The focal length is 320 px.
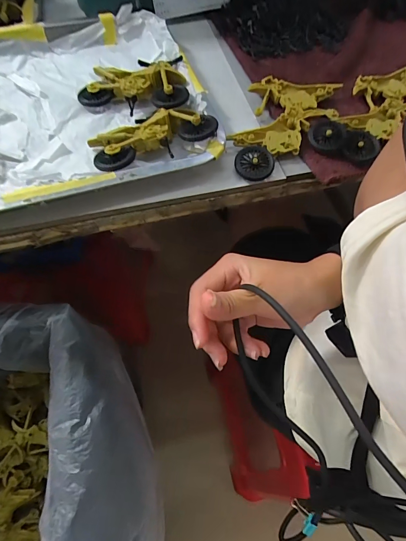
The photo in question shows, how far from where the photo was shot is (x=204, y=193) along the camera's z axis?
0.303 meters

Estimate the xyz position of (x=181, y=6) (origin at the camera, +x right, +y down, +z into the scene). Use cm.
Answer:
(-3.0, -35.9, 43.0)

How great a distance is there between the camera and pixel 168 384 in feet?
3.177

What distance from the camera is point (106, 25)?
1.271 ft

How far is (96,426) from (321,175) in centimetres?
33.2

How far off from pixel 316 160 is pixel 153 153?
0.164 m

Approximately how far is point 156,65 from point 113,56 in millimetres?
94

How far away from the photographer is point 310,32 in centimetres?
42.1

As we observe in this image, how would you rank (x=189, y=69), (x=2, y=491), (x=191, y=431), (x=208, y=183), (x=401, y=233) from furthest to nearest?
1. (x=191, y=431)
2. (x=2, y=491)
3. (x=189, y=69)
4. (x=208, y=183)
5. (x=401, y=233)

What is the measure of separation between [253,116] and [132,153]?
15.1cm

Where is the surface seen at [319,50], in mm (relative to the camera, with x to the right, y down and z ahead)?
(151, -286, 410)

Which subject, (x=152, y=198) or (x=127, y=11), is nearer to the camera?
(x=152, y=198)

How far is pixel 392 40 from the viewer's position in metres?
0.419

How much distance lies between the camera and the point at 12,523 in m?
0.488

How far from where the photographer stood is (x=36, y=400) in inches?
20.18

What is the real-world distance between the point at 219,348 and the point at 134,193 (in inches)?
6.14

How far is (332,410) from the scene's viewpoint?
32.8 centimetres

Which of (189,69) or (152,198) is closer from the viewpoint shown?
(152,198)

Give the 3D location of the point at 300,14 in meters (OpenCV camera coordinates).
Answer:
(0.129, -0.337, 0.415)

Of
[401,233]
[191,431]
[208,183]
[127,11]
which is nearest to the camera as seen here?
[401,233]

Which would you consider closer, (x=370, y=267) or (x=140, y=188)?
(x=370, y=267)

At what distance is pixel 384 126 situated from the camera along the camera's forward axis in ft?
1.100

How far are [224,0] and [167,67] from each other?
0.199 meters
